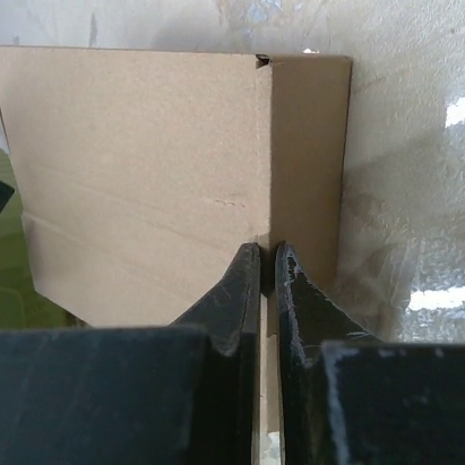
Prompt: Is the box located at (x=157, y=160) leftward or rightward of the gripper?
1) right 2) left
Response: 2

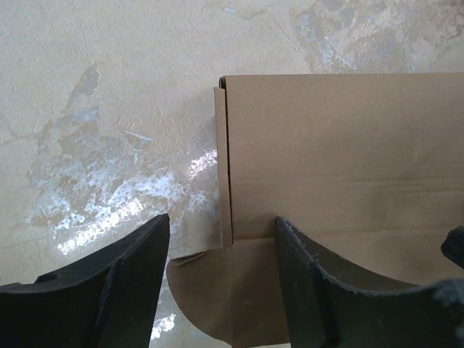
Prompt: Is the box located at (x=351, y=156) leftward or rightward of the gripper?
1) left 2) right
Response: 2

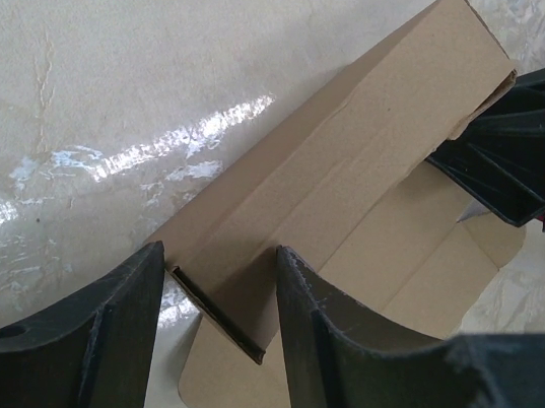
Prompt: Is the box located at (x=308, y=186) leftward or rightward of the gripper?
1) left 2) right
Response: 2

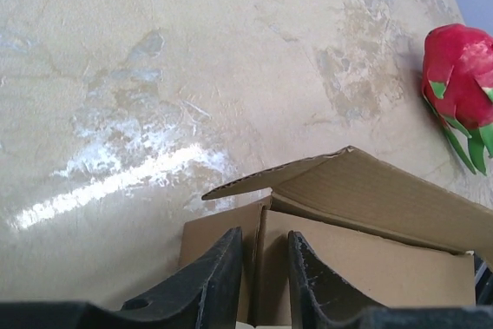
Prompt: Is the box located at (x=397, y=235) leftward or rightward of the gripper?
1) right 2) left
Response: 1

